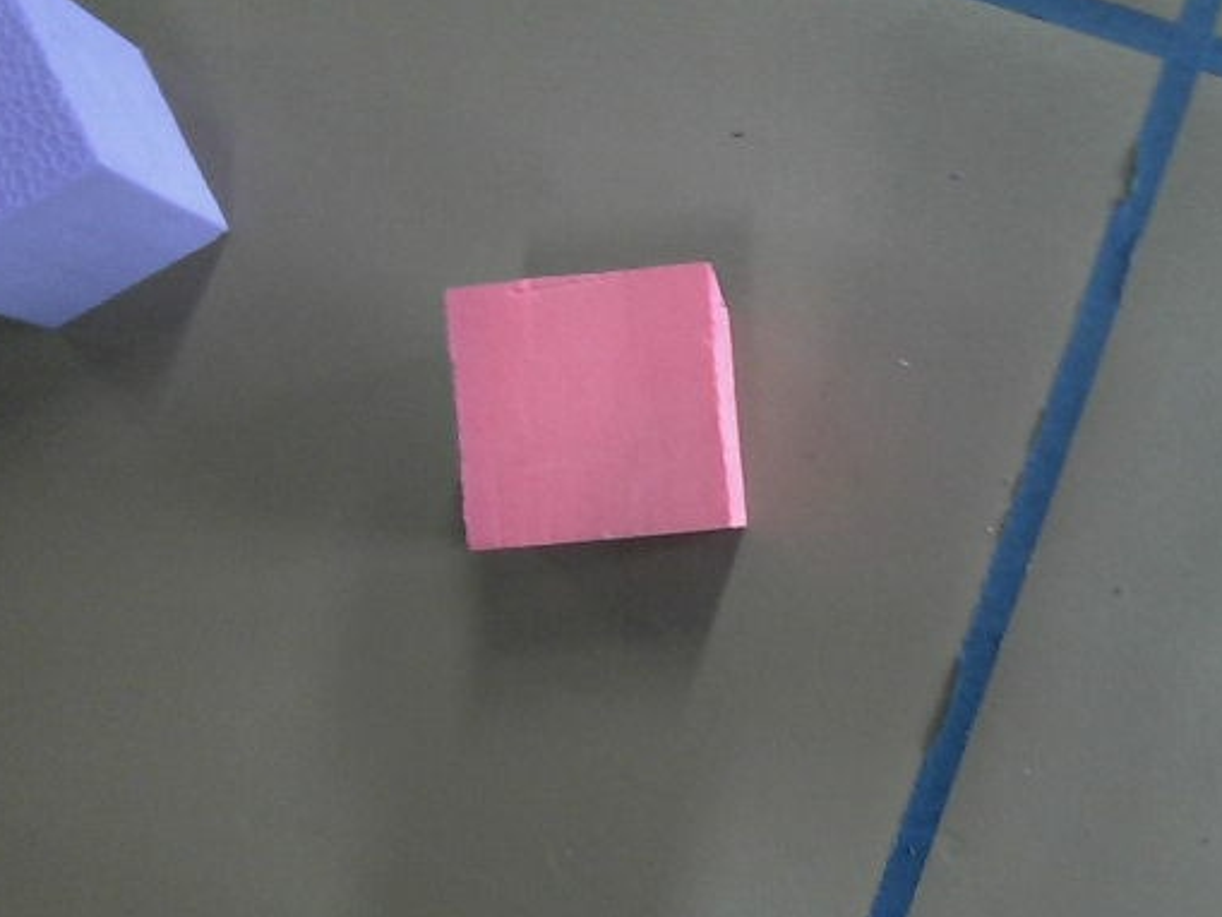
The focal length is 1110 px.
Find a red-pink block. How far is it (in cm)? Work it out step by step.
Location: (598, 433)
Opposite edges: (583, 276), (607, 539)
Span in the image = sqrt((607 - 583)^2 + (539 - 276)^2) = 264 px
Actual span ≈ 6.0 cm
Distance from the camera = focal length * actual span / span in the image = 1110 * 6.0 / 264 = 25.2 cm
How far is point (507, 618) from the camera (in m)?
0.316
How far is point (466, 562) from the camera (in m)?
0.316
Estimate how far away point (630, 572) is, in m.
0.314
